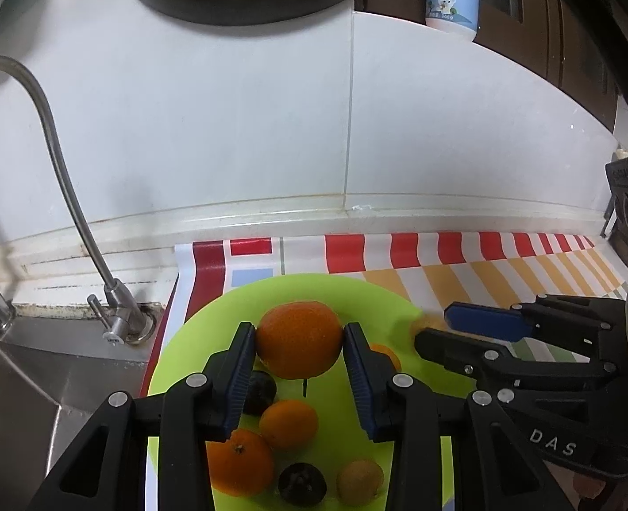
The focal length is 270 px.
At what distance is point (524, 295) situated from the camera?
246 millimetres

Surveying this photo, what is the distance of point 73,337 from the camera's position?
198 millimetres

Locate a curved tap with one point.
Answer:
[59, 158]

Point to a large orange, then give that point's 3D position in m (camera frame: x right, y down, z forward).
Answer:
(297,340), at (-0.006, 0.034, 0.106)

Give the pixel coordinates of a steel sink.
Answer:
[14,402]

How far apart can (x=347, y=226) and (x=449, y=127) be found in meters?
0.158

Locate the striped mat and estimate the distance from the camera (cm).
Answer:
[479,261], 29.4 cm

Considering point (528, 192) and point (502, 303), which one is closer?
point (502, 303)

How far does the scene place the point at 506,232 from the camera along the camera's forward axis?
32.2 centimetres

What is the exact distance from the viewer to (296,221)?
10.57 inches

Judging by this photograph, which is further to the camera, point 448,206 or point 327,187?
point 448,206

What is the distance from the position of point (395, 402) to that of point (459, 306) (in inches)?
4.08

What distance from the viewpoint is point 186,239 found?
0.847 feet

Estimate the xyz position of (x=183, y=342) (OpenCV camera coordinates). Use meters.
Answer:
(-0.096, 0.064, 0.177)

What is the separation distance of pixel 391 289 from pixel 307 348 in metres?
0.168

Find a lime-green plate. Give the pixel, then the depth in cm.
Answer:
[346,285], 23.0 cm

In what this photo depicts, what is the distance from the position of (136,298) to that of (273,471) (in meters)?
0.217

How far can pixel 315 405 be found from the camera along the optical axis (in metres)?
0.162

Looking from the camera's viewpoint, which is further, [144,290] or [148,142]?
[144,290]

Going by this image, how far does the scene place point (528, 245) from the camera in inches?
12.48

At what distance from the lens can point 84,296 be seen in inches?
9.06

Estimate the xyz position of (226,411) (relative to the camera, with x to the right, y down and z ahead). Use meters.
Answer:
(-0.025, 0.044, 0.066)
